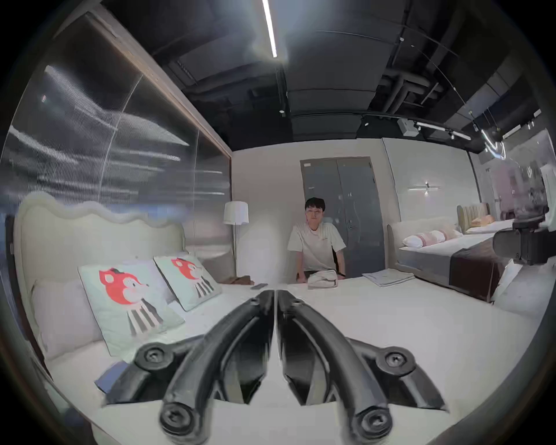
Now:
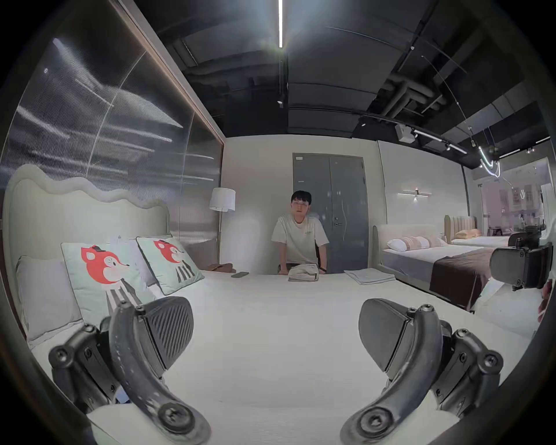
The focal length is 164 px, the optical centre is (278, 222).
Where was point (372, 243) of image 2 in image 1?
[388, 243]
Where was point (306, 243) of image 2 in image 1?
[322, 249]
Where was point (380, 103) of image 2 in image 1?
[380, 99]
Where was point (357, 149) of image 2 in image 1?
[363, 149]
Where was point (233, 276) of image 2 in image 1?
[252, 288]
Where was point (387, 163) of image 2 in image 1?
[394, 160]
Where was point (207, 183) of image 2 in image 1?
[218, 197]
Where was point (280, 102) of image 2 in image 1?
[282, 111]
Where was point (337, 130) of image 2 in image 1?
[341, 132]
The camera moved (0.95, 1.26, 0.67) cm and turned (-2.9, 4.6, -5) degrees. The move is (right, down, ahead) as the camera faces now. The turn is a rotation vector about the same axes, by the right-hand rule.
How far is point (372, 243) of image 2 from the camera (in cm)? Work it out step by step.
Match in image 1: (388, 243)
Lens distortion: too large to triangulate
Depth by eye ≈ 276.3 cm
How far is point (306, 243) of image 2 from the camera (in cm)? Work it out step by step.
Match in image 1: (322, 249)
Lens distortion: small
Without the rotation = (322, 249) rotated by (2.9, -4.6, 5) degrees = (306, 243)
Shift in x = 306 - 306 = 0 px, too small to triangulate
Depth by eye ≈ 158.9 cm
